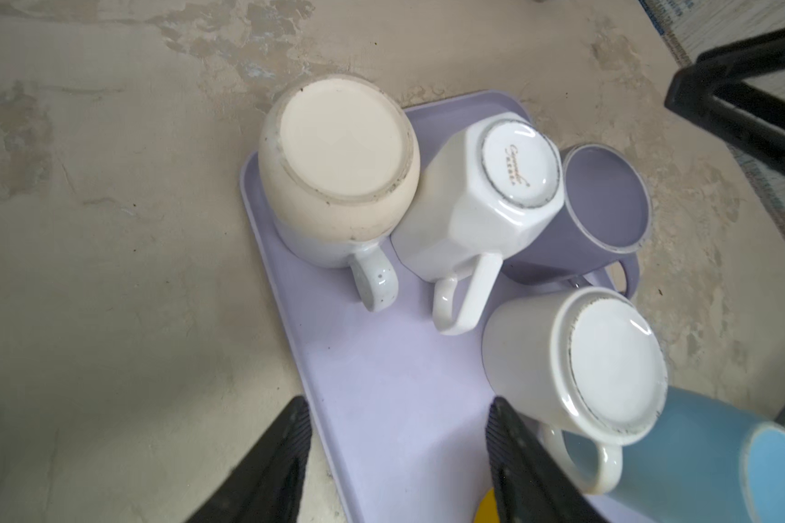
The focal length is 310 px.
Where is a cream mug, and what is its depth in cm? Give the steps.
Pixel: (342, 141)
Opposite edges: (259, 173), (411, 203)
Size in pixels = √((411 - 259)² + (203 - 173)²) = 155 px
Physical size ≈ 7.7 cm
Distance from the camera = focal length · physical size / size in pixels = 310 · 7.7 / 155 = 15.4 cm
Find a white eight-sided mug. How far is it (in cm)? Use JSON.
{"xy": [516, 165], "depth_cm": 15.9}
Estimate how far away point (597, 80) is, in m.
0.371
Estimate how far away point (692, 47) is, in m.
0.453
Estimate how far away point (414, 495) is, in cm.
20.3
